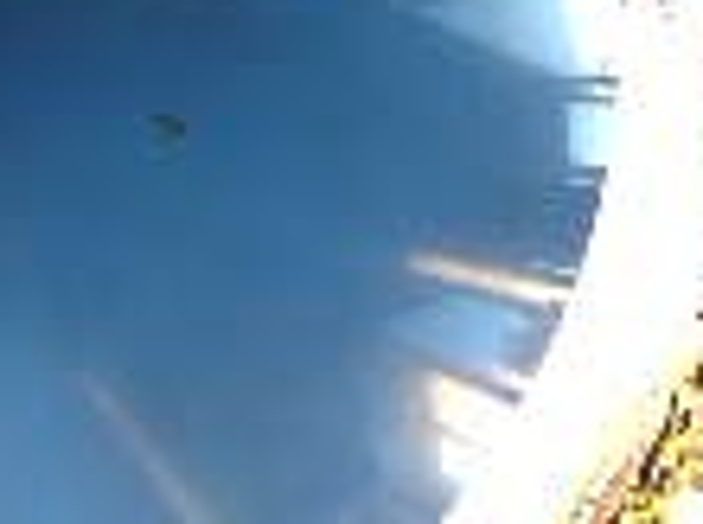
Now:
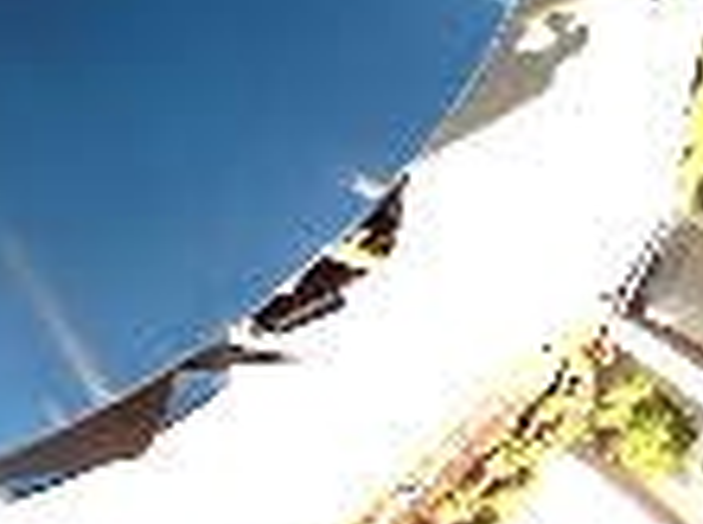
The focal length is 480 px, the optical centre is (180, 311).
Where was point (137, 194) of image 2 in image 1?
out of view
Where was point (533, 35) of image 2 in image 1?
hidden
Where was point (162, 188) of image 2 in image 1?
[318, 507]
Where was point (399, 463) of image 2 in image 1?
out of view
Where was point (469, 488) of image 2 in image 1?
out of view
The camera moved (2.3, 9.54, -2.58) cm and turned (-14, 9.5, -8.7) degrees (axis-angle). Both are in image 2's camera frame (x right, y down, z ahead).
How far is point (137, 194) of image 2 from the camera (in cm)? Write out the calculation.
In image 1: out of view, so can't triangulate
Estimated depth ≈ 22.0 cm
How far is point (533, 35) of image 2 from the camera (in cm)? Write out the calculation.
In image 1: hidden, so can't triangulate
Estimated depth ≈ 168.6 cm
